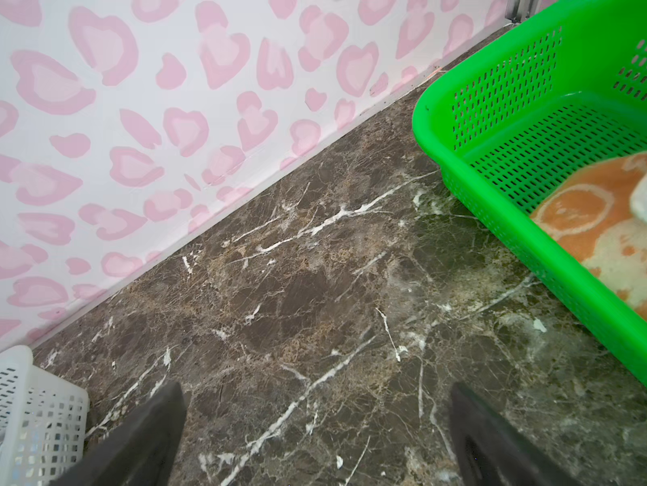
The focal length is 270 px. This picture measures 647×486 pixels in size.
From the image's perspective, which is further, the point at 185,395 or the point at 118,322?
the point at 118,322

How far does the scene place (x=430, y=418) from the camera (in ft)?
0.81

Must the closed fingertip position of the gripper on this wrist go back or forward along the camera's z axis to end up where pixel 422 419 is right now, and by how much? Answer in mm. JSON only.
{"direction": "forward", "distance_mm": 156}

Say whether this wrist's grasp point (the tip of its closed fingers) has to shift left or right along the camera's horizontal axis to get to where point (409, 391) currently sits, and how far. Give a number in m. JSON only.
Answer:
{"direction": "right", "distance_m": 0.086}

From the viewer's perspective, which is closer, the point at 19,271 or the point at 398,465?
the point at 398,465

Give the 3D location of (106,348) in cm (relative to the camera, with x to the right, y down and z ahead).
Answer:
(-32.7, 14.8, 39.6)

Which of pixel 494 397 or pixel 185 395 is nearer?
pixel 494 397

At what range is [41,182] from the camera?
0.33 metres

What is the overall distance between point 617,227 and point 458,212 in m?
0.14

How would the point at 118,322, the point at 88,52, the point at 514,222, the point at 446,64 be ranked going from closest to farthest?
the point at 514,222
the point at 88,52
the point at 118,322
the point at 446,64

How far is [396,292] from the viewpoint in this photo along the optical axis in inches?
12.11

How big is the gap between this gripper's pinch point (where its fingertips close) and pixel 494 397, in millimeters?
226

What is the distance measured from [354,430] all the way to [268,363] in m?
0.11

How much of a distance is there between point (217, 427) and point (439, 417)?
23.2 centimetres

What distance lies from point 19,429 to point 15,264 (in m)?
0.24

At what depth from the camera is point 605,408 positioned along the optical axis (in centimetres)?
22.1

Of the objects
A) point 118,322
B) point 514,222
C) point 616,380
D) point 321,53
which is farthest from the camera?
point 118,322

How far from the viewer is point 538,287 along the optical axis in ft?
0.89

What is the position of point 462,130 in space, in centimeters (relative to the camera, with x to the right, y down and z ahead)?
(16.4, -12.4, 32.9)

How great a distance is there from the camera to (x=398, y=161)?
387mm

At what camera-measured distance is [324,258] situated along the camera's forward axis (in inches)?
13.95

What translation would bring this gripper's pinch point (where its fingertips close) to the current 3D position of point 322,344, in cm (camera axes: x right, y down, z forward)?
(0.2, 5.6, 21.3)

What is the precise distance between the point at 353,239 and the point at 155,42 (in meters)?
0.31

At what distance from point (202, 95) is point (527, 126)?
1.349 feet

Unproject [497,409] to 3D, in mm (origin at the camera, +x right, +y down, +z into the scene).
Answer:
(148, 133, 239)

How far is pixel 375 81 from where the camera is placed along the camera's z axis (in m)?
0.45

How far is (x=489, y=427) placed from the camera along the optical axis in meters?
0.07
